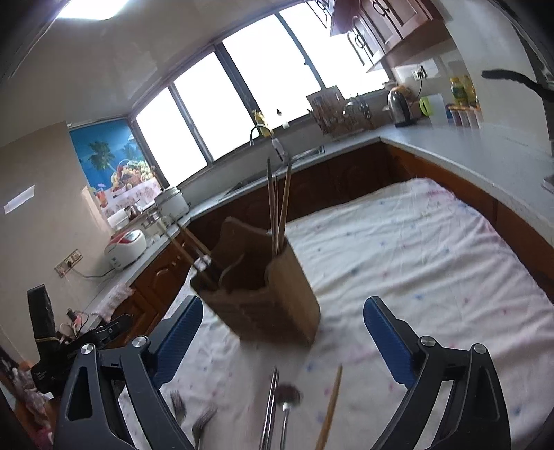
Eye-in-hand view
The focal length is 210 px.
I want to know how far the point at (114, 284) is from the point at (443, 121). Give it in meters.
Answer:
roughly 2.042 m
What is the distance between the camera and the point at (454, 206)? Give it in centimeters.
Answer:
33.1 cm from the camera.
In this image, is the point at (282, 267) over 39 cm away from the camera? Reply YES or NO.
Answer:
NO.
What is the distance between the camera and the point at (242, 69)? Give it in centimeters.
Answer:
Roughly 149.3 cm from the viewpoint.
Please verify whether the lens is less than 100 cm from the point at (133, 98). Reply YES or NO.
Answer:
NO.
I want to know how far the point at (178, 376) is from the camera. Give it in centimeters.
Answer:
Depth: 29.8 cm.
